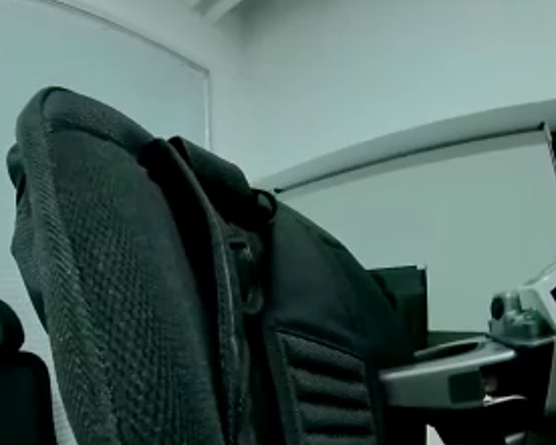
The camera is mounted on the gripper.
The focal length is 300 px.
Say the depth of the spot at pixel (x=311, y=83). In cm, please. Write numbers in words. One hundred seventy-two centimetres.
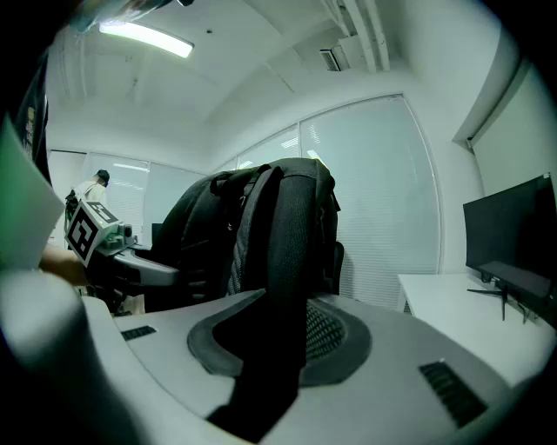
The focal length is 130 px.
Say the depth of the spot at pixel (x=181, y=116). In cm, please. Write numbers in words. One hundred seventy-five centimetres.
